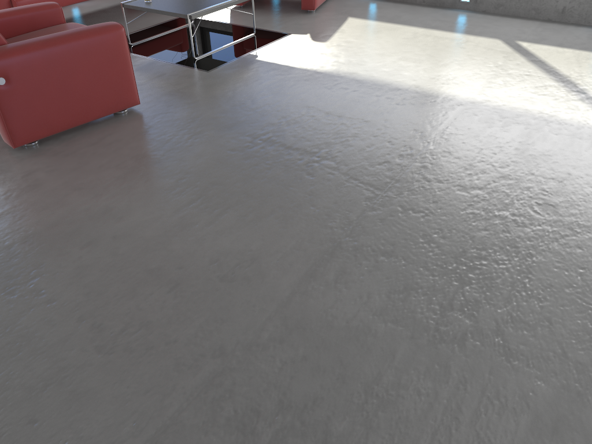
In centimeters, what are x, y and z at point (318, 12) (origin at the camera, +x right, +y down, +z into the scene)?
(28, -266, 651)

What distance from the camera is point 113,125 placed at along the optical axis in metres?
3.91

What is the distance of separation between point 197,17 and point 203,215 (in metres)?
2.80

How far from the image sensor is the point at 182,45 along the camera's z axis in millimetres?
5486

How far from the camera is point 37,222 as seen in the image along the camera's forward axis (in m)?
2.90

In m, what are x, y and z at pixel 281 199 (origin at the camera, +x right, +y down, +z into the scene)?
(-0.08, -0.13, 3.04)

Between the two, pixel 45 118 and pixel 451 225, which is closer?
pixel 451 225

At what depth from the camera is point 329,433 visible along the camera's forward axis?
1.83m

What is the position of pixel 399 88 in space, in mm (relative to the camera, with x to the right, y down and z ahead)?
(896, -1155, 4425)

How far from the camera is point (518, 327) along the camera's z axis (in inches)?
87.0

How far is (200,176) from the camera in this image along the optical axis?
3283 mm

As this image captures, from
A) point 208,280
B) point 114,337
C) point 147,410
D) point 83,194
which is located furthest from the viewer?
point 83,194

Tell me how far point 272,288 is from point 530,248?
1348mm

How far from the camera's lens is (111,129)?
3.85m

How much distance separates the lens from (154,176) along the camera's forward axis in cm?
329

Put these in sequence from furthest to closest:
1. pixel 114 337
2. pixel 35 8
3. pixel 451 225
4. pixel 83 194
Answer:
pixel 35 8
pixel 83 194
pixel 451 225
pixel 114 337

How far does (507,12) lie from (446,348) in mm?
5520

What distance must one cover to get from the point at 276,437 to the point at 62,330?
3.53 ft

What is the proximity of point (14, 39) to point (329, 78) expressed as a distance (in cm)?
261

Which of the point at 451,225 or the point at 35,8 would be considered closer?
the point at 451,225

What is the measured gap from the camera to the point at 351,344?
215cm

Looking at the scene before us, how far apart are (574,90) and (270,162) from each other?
2.77m
